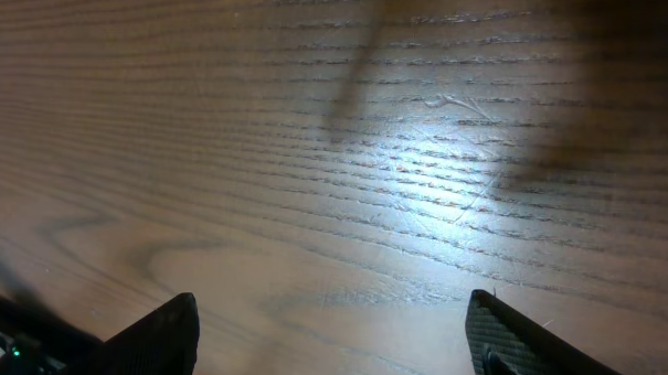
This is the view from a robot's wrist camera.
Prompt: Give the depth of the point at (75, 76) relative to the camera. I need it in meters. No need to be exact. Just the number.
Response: 0.15

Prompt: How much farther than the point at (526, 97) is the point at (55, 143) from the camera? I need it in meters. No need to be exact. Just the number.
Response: 0.10

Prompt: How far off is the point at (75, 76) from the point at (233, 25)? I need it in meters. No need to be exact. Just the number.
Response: 0.09

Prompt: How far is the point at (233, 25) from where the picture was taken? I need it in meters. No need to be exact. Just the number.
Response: 0.11

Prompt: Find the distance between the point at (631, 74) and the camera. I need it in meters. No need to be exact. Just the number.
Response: 0.08

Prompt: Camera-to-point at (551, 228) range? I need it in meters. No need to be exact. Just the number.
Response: 0.10

